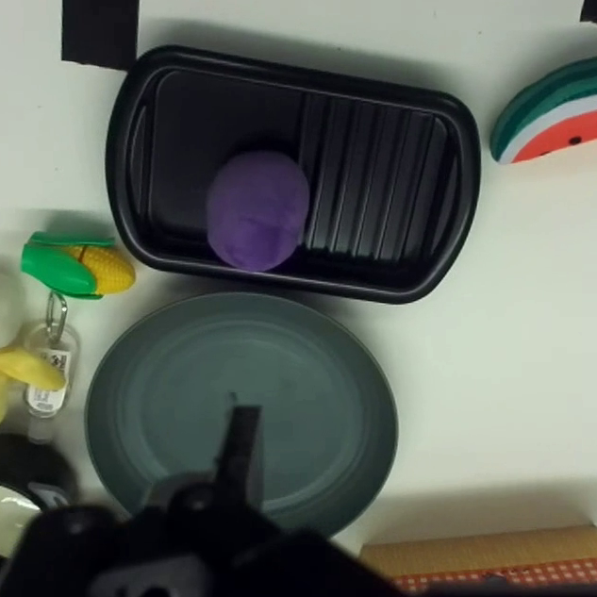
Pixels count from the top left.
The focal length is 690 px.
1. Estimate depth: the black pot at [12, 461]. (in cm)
Approx. 55.1 cm
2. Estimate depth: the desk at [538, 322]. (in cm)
Approx. 55.4 cm
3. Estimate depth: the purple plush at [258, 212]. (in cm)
Approx. 45.2 cm
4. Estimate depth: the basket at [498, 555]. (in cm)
Approx. 60.4 cm
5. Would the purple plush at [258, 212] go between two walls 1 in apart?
No
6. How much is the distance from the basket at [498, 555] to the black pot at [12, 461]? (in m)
Approx. 0.414 m
